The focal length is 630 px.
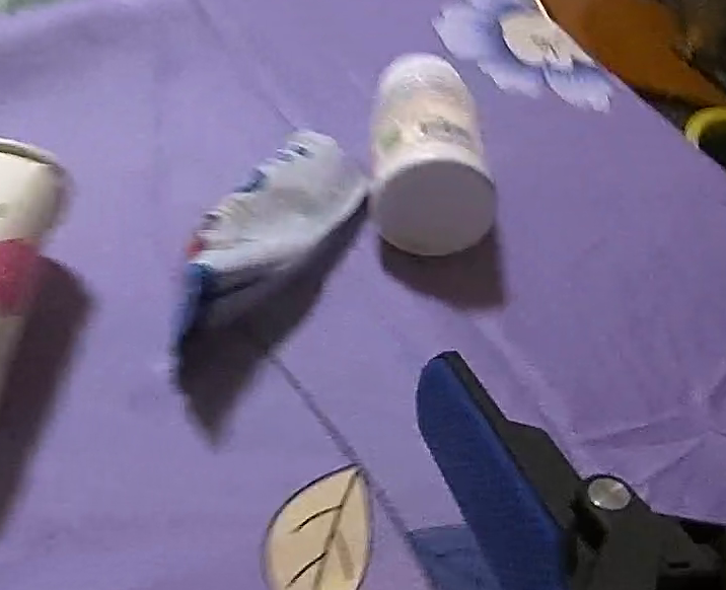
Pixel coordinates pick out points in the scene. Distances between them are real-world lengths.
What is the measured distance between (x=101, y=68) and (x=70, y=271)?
130 mm

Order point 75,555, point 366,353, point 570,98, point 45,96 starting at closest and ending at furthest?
point 75,555 → point 366,353 → point 45,96 → point 570,98

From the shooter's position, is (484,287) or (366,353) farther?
(484,287)

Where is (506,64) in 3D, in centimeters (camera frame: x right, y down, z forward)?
(8.8, -12.6, 33.7)

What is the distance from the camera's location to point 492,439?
0.304ft

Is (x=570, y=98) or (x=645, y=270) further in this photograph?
(x=570, y=98)

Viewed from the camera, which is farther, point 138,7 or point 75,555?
point 138,7

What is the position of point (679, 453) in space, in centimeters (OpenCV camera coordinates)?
(11.6, 5.8, 19.7)

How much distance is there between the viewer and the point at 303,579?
0.155 m

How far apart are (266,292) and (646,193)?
199 mm

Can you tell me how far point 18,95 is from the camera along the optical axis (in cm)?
25.5

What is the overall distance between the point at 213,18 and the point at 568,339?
0.241 meters

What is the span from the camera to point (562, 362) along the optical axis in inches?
8.46

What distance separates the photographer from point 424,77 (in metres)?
0.240

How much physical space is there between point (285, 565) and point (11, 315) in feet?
0.329

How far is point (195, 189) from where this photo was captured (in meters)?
0.240

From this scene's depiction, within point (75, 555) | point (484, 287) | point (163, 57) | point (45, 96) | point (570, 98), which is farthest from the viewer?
point (570, 98)

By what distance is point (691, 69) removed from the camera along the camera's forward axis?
781 millimetres

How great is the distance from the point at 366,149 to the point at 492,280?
0.083 m

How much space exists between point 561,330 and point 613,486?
0.485 feet

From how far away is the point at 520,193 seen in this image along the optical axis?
27.0 centimetres

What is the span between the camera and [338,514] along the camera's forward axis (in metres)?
0.169

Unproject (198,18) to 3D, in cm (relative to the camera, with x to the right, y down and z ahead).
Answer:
(-8.4, -14.8, 30.4)
